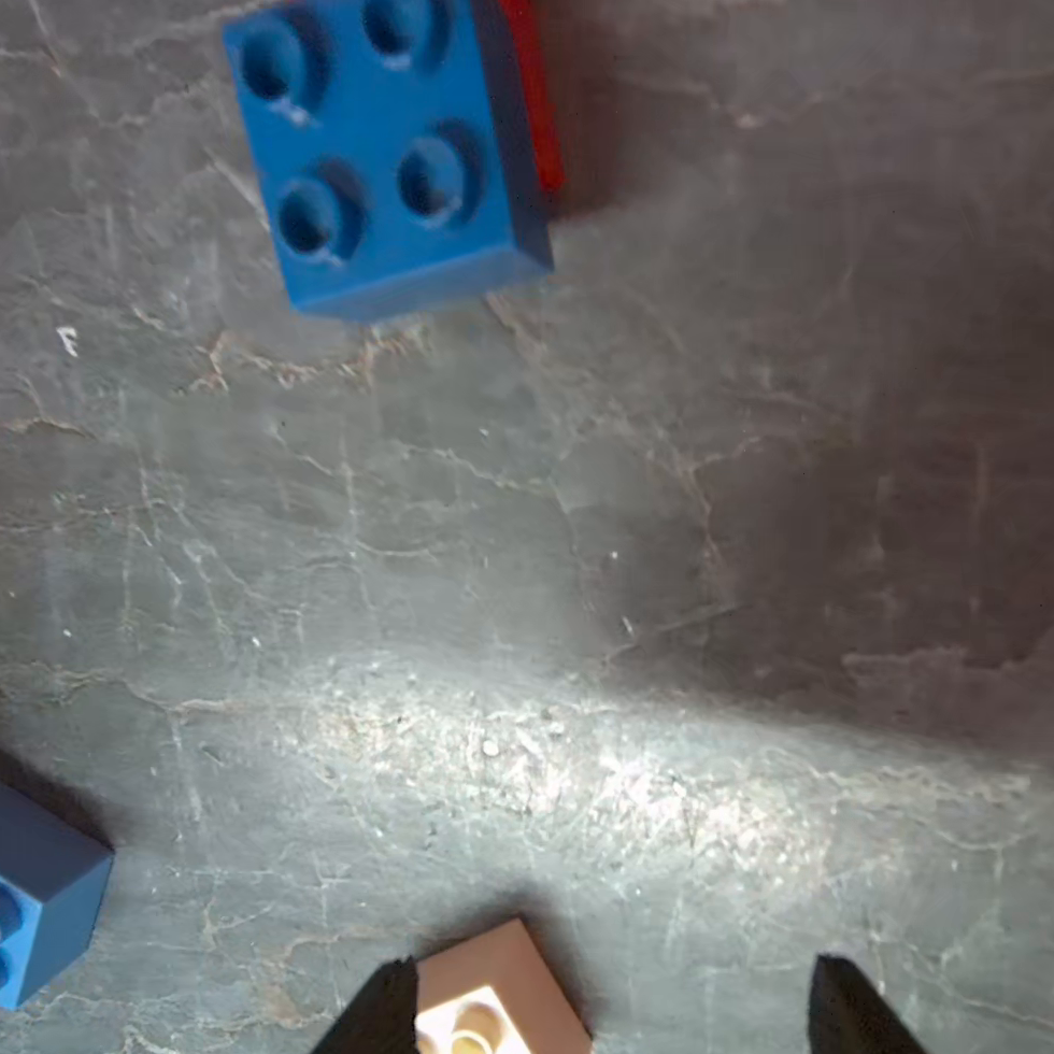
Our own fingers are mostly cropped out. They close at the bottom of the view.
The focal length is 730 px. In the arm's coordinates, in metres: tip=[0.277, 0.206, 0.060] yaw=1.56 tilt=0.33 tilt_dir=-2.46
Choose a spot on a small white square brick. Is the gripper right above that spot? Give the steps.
Small white square brick: pixel (496, 1050)
Going straight down, the gripper lands at: (663, 818)
Gap right in the picture: about -0.029 m
Gap up in the picture: about -0.038 m
Picture right, in the arm's axes = (cos(yaw), sin(yaw)) = (cos(1.56), sin(1.56)) = (0.011, 1.000)
Picture up, in the arm's axes = (-sin(yaw), cos(yaw)) = (-1.000, 0.011)
Move = gap right * picture right + gap up * picture up = -0.029 * (0.011, 1.000) + (-0.038) * (-1.000, 0.011) = (0.038, -0.029) m
Target = tip + move = (0.277, 0.206) + (0.038, -0.029) = (0.315, 0.177) m
Distance to move = sqrt(0.038^2 + (-0.029)^2) = 0.048 m
Lined up (within 0.02 m)? 0.048 >= 0.02, so no
